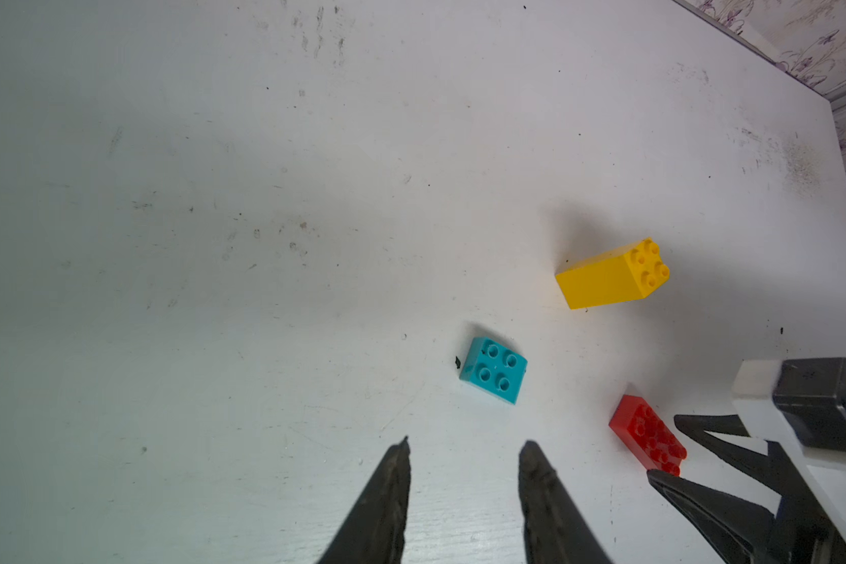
Report the longest visible dimension of the teal brick at pixel 493,369.
[A] 0.14 m
[B] 0.05 m
[C] 0.08 m
-> B
What would the yellow column measure tip to tip?
[A] 0.08 m
[B] 0.04 m
-> A
As seen in the photo, which lies farther from the camera: the red brick at pixel 648,435 or the teal brick at pixel 493,369?
[A] the teal brick
[B] the red brick
-> B
